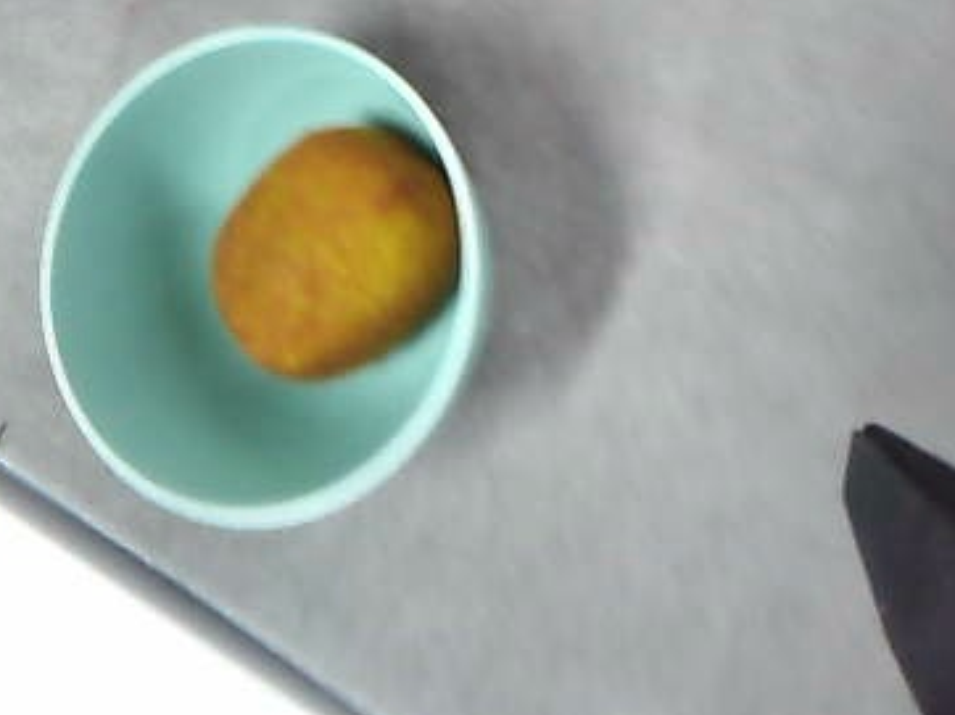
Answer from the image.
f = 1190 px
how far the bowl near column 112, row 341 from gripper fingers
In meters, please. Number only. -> 0.211
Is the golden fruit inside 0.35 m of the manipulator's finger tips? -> yes
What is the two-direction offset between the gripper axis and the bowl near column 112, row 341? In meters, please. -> left 0.080, down 0.083
